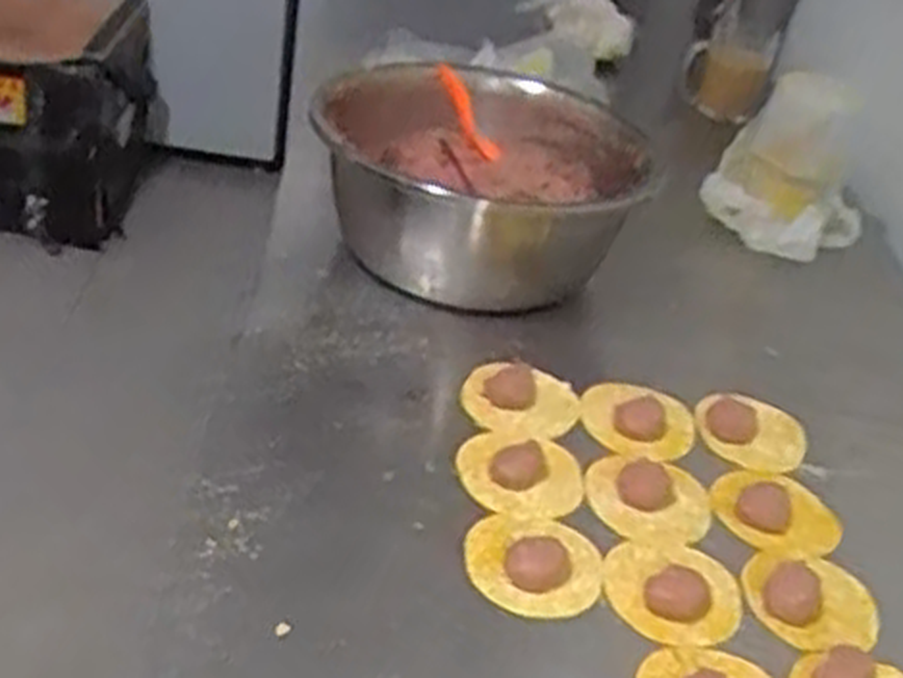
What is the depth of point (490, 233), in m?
0.947
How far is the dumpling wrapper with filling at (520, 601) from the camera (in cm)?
68.6
